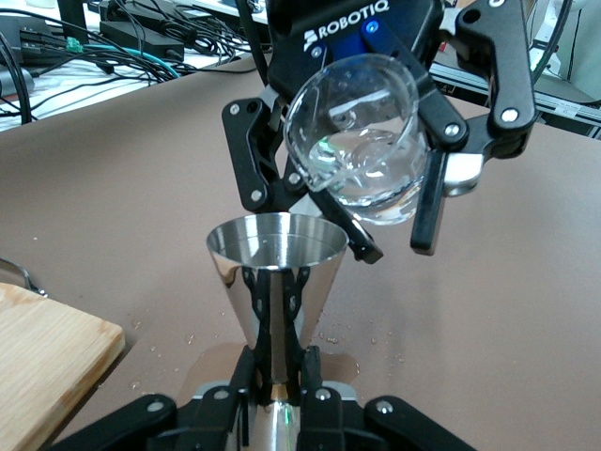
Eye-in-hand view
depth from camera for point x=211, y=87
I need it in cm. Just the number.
68.6

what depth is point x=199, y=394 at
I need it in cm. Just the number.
12.4

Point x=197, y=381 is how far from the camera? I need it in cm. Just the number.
22.1

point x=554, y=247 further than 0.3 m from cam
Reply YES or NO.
YES

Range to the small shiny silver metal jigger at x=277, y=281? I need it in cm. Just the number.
10.6

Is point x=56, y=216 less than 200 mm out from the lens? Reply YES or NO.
NO

